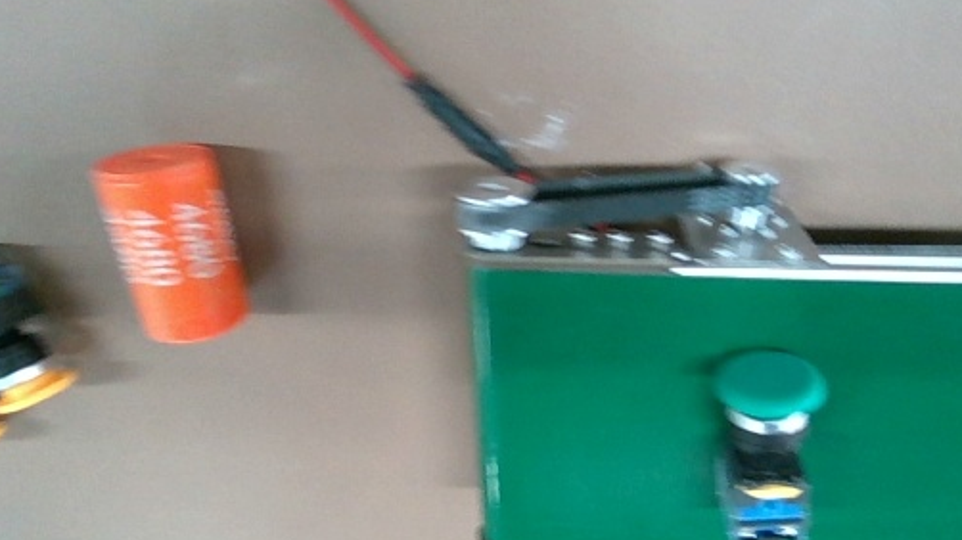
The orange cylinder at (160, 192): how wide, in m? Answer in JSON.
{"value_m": 0.049}

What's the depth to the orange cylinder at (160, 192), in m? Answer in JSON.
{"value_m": 0.304}

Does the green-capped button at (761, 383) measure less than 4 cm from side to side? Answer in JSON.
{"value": true}

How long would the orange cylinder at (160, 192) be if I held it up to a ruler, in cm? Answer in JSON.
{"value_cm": 8.6}

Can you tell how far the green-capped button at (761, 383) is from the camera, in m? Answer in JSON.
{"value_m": 0.291}

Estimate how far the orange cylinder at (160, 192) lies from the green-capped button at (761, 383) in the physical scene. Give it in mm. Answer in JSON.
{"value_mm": 255}

